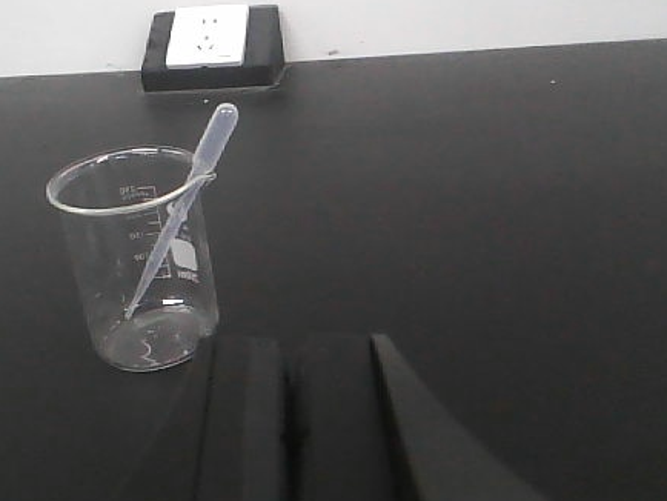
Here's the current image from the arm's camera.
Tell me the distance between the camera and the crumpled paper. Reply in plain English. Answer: I can't see the crumpled paper here.
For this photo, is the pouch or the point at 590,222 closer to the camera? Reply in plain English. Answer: I don't see the pouch anywhere in the frame.
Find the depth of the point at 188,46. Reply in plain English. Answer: 0.815 metres from the camera.
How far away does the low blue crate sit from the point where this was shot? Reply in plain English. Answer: I don't see the low blue crate anywhere in the frame.
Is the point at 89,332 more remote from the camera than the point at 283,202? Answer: no
